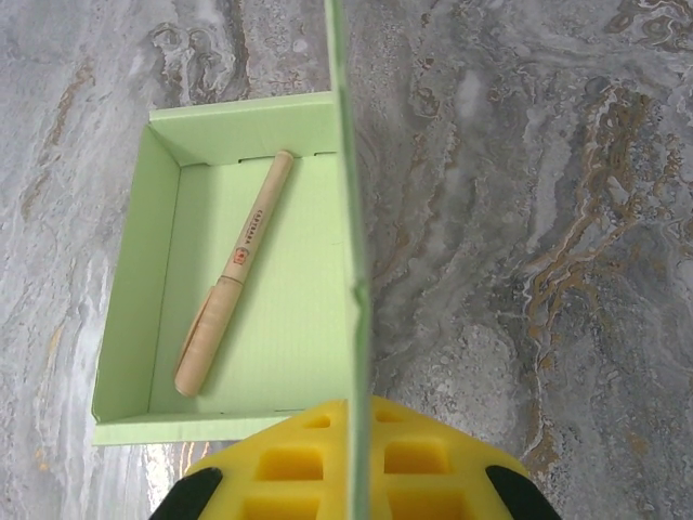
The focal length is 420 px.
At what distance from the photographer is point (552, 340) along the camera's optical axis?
20.1 cm

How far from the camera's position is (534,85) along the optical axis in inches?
9.63

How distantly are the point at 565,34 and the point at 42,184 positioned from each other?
340 mm

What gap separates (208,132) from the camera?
0.742ft

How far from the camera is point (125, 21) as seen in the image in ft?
0.999

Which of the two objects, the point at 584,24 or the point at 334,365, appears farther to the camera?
the point at 584,24

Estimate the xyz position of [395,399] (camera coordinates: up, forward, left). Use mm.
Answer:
(-66, 202, -23)

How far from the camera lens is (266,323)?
0.704ft

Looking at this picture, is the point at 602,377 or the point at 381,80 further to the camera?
the point at 381,80

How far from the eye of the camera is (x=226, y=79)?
0.275 metres

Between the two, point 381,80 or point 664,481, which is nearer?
point 664,481

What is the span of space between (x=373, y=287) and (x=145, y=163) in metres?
0.135

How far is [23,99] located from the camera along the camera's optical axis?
0.963 feet

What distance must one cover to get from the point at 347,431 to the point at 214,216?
18.8 cm

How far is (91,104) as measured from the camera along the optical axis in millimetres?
284

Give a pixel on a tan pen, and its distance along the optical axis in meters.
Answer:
[233,276], 0.214 meters

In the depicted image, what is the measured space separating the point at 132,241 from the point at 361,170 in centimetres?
12.6

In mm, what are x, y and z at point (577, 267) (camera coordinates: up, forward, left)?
(-3, 210, -115)
